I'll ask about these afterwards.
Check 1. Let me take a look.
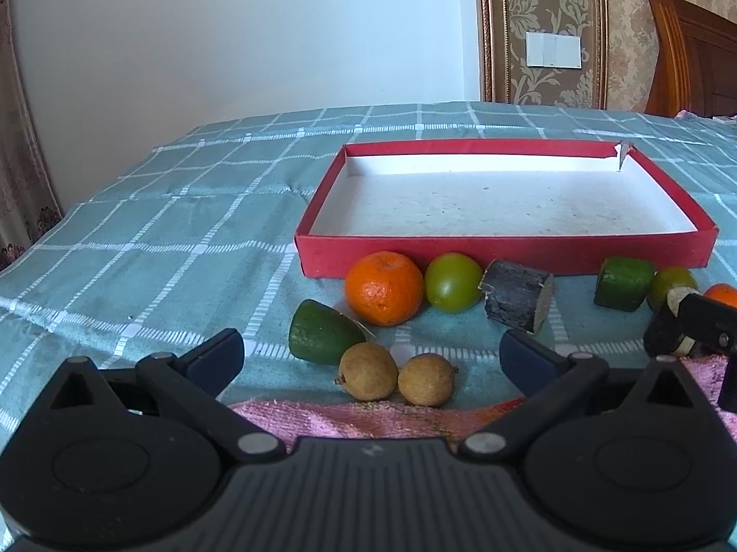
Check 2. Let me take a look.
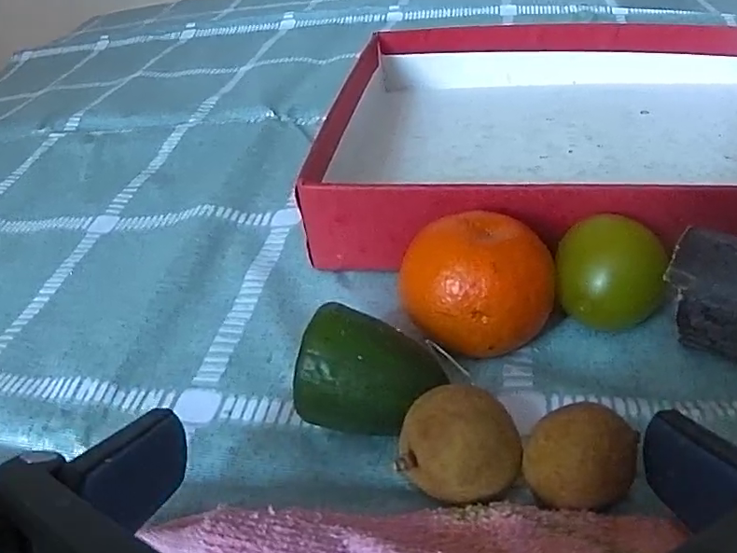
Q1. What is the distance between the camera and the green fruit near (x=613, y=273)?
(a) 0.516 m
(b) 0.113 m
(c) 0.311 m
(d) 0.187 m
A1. d

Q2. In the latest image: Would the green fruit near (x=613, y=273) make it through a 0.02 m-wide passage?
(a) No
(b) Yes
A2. a

